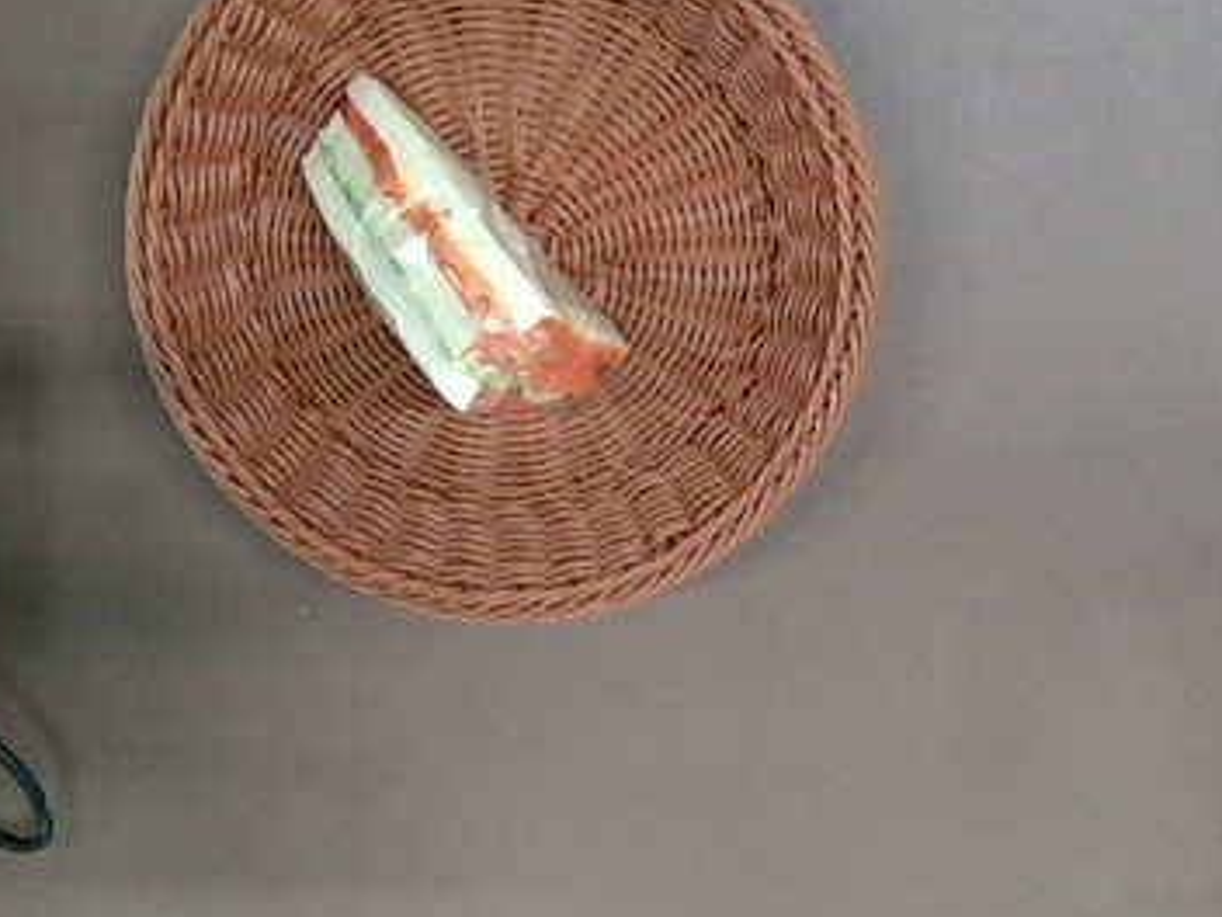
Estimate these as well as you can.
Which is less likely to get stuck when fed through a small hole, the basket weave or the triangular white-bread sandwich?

The triangular white-bread sandwich

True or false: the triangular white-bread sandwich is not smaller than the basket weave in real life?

False

